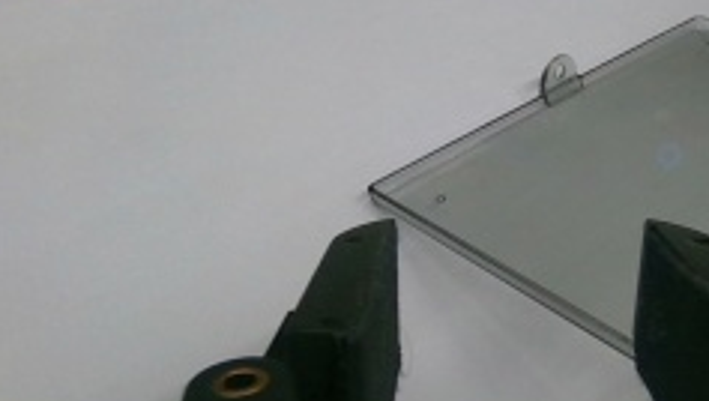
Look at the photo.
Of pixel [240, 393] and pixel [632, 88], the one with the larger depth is pixel [632, 88].
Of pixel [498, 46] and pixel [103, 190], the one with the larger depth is pixel [498, 46].
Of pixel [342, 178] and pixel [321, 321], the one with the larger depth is pixel [342, 178].
